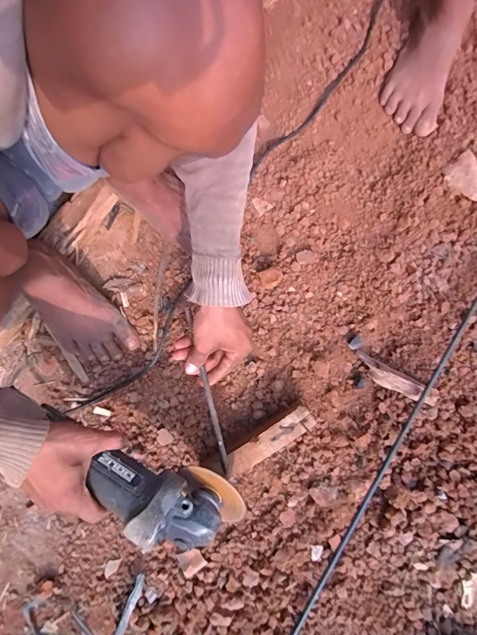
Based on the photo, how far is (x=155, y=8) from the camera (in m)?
0.154

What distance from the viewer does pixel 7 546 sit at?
52.5cm

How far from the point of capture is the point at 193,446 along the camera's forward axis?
0.548 m

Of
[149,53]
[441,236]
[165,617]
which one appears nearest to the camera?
[149,53]

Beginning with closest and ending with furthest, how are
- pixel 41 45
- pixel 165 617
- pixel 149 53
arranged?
pixel 149 53 → pixel 41 45 → pixel 165 617

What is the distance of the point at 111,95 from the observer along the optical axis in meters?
0.183

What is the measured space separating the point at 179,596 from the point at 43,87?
61.5 centimetres

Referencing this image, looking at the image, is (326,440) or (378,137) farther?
(378,137)

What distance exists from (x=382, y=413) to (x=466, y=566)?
23.6 cm

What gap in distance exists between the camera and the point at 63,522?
0.532 m

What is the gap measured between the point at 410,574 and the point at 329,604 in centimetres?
12.4

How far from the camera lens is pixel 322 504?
52.0 cm

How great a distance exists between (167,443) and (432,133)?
70.7 cm

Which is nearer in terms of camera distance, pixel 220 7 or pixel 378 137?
pixel 220 7

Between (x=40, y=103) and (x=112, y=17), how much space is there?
12.4 centimetres

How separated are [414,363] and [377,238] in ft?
0.708

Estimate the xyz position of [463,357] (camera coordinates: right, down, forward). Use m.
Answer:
(0.358, 0.064, 0.564)

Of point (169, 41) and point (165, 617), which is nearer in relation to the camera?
point (169, 41)

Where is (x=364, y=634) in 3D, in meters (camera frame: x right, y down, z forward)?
(0.179, 0.452, 0.504)

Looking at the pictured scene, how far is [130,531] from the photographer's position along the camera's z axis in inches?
14.95

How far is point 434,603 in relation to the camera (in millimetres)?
506

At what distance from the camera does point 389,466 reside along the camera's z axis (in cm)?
52.5

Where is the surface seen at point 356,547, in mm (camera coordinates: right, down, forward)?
(173, 337, 520)
